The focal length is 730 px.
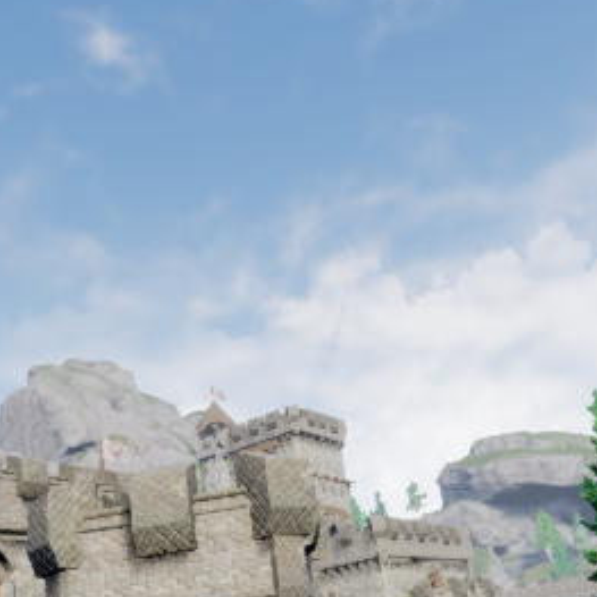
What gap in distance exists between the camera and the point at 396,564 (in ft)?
214

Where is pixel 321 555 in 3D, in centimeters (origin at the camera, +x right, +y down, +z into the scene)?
(69, 784, 2123)

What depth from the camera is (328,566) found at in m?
66.0

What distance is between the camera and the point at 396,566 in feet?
214

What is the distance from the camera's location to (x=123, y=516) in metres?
17.0

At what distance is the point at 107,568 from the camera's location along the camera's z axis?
53.9 feet

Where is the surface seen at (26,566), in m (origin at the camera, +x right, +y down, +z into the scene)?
(-12.79, 12.74, 33.11)

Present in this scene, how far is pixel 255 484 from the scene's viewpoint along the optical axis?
16.8m

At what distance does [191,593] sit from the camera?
630 inches

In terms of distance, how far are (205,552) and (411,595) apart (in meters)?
55.1

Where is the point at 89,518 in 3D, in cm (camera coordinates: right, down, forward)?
(-502, 538, 1705)

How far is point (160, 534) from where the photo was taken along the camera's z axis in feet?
53.3

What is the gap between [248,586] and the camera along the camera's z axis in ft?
52.4
